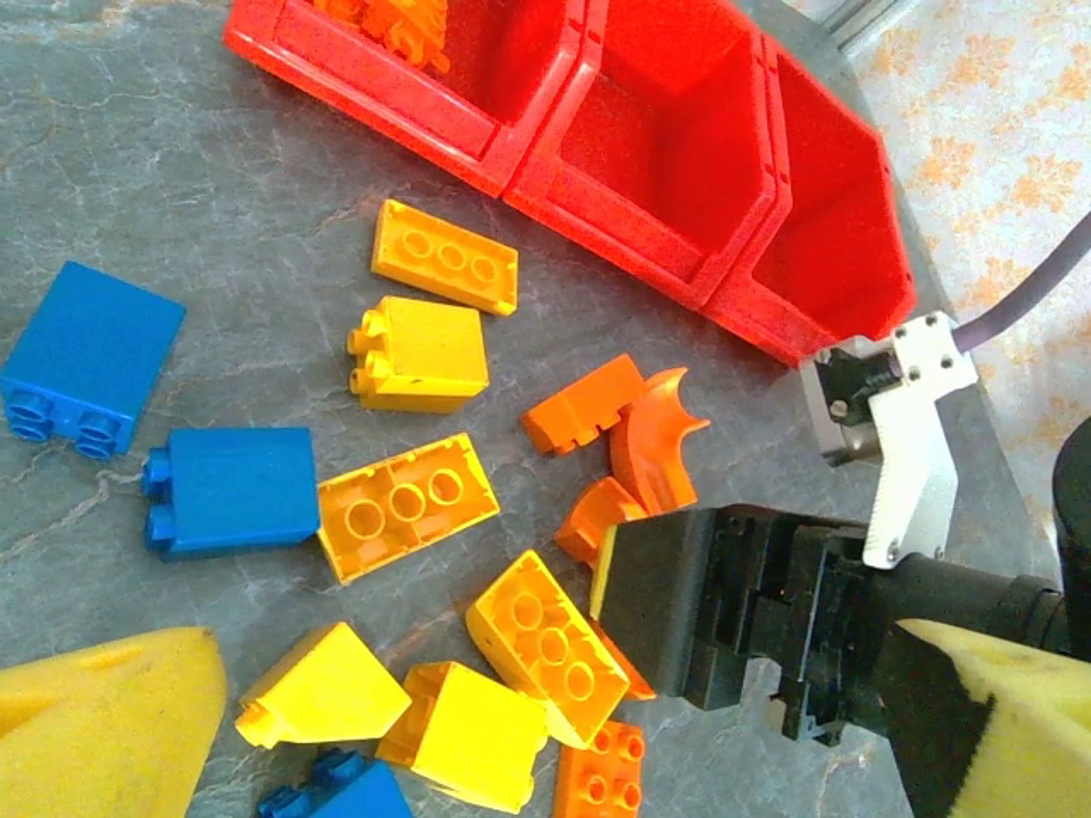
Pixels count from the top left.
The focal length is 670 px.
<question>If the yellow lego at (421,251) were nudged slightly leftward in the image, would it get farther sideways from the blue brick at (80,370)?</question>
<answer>no</answer>
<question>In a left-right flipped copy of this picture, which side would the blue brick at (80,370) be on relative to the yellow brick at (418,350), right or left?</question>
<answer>right</answer>
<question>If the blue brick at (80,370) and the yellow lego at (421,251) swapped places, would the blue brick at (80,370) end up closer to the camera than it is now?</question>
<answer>no</answer>
